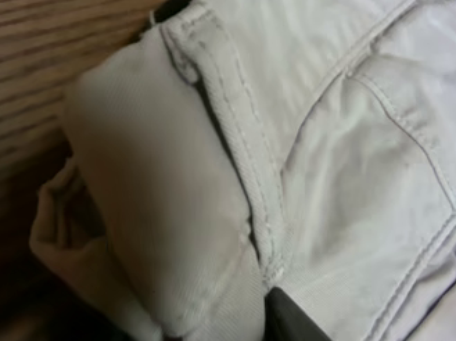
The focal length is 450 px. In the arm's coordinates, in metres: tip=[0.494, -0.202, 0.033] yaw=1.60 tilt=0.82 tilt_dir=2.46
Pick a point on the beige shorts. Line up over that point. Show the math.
Beige shorts: at (319, 137)
Going straight down, the gripper lands at: (189, 310)
Error right in the picture ≈ 0.046 m
Error up in the picture ≈ 0.042 m
Picture right, in the arm's axes = (cos(yaw), sin(yaw)) = (cos(1.60), sin(1.60)) = (-0.029, 1.000)
Picture up, in the arm's axes = (-sin(yaw), cos(yaw)) = (-1.000, -0.029)
Move = error right × picture right + error up × picture up = 0.046 × (-0.029, 1.000) + 0.042 × (-1.000, -0.029) = (-0.043, 0.045) m
Target = tip + move = (0.494, -0.202) + (-0.043, 0.045) = (0.451, -0.157) m
Distance to move = √((-0.043)² + 0.045²) = 0.062 m
Lined up before the move (within 0.02 m)? 0.062 ≥ 0.02, so no
